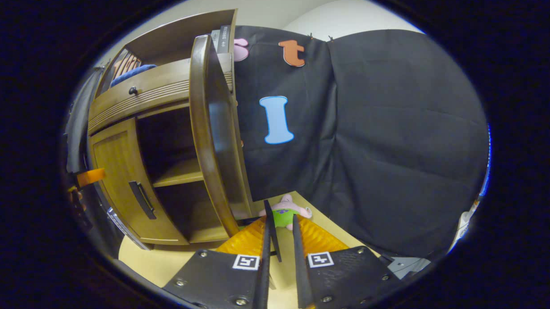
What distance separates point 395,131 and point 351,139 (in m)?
0.309

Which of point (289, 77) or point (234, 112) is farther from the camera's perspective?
point (289, 77)

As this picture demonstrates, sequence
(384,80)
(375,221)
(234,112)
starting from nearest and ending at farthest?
(234,112) < (384,80) < (375,221)

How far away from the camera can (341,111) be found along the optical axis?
0.868 metres

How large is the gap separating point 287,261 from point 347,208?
786 mm

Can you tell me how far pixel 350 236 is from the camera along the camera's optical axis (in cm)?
40.0

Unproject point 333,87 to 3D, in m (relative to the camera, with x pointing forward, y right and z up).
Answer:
(0.855, 0.411, 0.541)

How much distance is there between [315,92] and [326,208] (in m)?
0.983

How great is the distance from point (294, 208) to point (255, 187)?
0.291 metres

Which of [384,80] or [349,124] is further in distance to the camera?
[349,124]

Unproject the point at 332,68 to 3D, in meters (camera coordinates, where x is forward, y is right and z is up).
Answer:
(0.827, 0.426, 0.736)

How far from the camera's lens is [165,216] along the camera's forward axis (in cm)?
29.6

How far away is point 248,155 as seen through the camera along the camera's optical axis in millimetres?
715

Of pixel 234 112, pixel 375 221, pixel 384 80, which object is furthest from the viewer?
pixel 375 221

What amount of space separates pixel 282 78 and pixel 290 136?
0.400 metres

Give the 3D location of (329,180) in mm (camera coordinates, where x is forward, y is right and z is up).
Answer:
(995, 408, -219)

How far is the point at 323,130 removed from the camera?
35.16 inches

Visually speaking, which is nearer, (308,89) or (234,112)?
(234,112)

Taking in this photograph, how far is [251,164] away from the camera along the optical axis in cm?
72.9

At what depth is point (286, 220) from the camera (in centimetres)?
49.7

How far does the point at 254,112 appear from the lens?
70.1 centimetres

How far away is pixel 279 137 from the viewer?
2.490 ft

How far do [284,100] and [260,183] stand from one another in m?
0.541
